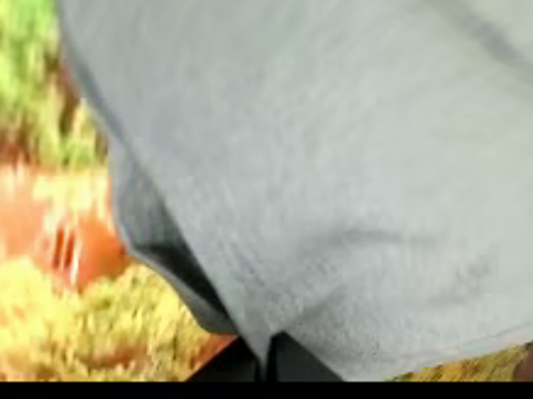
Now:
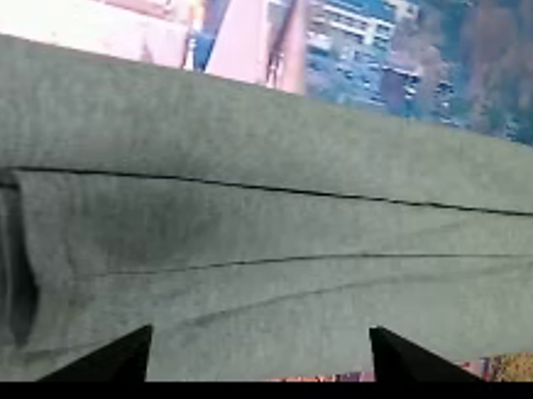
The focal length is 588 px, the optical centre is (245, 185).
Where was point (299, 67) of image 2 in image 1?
out of view
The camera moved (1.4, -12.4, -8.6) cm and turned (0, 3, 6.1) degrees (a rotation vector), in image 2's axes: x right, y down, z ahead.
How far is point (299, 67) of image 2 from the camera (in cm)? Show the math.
In image 1: out of view, so can't triangulate
Depth ≈ 31.1 cm
